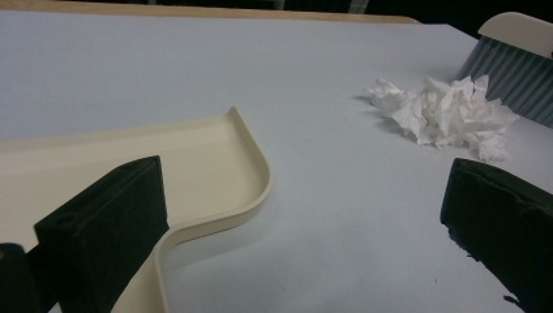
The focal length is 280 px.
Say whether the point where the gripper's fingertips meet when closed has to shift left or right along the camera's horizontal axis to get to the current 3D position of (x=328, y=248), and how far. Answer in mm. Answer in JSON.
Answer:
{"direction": "right", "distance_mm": 21}

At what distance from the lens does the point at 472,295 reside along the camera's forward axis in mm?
164

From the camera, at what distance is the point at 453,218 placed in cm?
8.3

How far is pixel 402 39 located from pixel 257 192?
1.428 feet

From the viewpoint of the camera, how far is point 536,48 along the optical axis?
312 mm

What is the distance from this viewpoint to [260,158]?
7.63 inches

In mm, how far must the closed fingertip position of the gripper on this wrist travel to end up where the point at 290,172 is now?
93

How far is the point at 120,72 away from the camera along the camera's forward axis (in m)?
0.255

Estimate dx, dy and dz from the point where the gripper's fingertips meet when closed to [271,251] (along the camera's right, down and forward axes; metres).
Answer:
(-0.012, 0.046, 0.047)

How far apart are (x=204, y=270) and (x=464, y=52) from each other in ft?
1.863

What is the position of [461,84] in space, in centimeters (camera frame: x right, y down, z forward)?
(18.7, -7.4, 28.5)

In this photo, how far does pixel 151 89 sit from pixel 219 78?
0.065 m

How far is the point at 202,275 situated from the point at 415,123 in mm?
238

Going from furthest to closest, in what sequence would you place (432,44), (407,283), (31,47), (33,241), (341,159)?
1. (432,44)
2. (31,47)
3. (341,159)
4. (407,283)
5. (33,241)

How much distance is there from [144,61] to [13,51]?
0.104m

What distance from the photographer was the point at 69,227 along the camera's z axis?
51 millimetres

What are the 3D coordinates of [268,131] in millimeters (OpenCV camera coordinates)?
(-7, -21, 235)

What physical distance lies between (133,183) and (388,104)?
0.274 m

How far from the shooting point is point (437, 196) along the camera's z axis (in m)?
0.219

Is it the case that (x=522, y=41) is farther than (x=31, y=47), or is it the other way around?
(x=522, y=41)

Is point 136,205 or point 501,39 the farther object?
point 501,39

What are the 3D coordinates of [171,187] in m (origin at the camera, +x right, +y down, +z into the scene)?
(-0.066, 0.019, 0.177)

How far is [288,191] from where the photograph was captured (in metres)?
0.194

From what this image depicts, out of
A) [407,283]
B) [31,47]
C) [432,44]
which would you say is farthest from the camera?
[432,44]

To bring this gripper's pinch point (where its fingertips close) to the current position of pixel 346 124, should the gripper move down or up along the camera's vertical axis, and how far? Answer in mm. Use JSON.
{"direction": "up", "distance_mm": 38}

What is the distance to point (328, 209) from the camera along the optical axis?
0.189 metres
